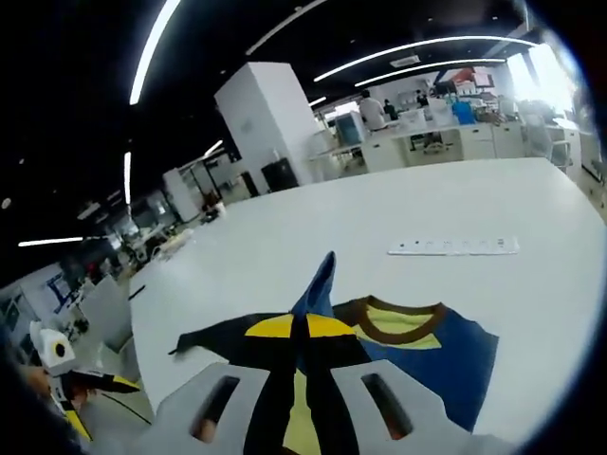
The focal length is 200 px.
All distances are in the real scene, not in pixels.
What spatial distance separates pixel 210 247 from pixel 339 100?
23.138 feet

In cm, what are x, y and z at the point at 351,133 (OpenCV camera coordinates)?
(59.1, -108.8, 206.0)

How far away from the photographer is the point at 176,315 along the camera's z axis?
490 millimetres

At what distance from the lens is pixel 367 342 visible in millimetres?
239

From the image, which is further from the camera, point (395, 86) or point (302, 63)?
point (395, 86)

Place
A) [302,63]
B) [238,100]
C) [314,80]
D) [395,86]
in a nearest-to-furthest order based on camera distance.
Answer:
[238,100] < [302,63] < [314,80] < [395,86]

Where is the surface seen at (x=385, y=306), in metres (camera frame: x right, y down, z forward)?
(0.135, 0.123, 0.278)

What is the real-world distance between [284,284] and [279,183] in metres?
2.42

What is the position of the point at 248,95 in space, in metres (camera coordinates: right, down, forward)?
(-0.761, -2.004, 2.473)

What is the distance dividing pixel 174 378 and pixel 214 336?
14.8 cm

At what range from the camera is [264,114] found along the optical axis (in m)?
2.54

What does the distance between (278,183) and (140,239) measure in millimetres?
4536

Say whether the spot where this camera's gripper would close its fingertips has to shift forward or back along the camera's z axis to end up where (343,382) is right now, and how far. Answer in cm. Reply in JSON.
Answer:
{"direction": "back", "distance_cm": 7.6}

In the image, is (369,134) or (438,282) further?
(369,134)

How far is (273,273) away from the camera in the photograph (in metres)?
0.51

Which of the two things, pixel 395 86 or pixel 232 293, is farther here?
pixel 395 86

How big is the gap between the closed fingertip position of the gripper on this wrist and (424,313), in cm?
21.1

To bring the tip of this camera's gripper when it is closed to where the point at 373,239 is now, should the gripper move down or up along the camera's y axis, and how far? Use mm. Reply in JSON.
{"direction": "up", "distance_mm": 29}

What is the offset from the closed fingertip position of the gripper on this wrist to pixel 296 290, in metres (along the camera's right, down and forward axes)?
(-0.018, 0.077, 0.286)

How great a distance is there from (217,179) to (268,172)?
510.6 centimetres

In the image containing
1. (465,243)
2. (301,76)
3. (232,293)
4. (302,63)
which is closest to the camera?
(465,243)

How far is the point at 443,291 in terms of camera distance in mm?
248

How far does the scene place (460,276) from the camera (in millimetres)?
251

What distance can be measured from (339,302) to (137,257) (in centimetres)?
577.0

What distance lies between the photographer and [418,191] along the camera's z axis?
561 millimetres

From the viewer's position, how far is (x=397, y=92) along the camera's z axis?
18.382 ft

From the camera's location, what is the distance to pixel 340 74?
4.65m
